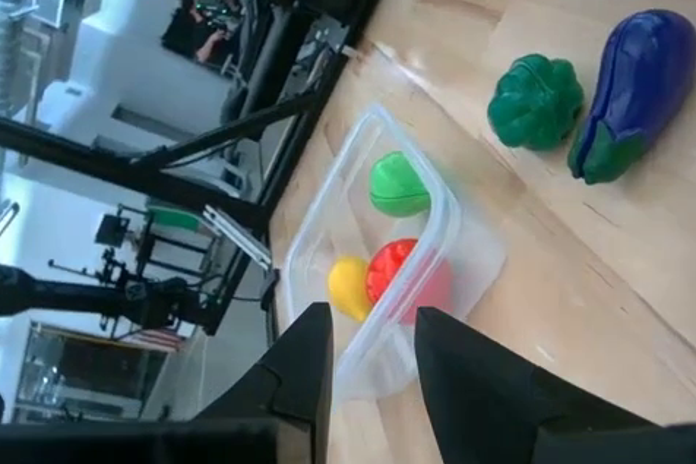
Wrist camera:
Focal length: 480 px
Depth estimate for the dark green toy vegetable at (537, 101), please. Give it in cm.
roughly 24.1 cm
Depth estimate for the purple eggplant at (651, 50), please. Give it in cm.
roughly 19.2 cm
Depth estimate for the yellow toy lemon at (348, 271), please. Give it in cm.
roughly 37.7 cm
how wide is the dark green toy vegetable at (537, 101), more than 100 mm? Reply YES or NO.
NO
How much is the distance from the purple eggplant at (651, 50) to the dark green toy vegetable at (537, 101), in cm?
roughly 5.5 cm
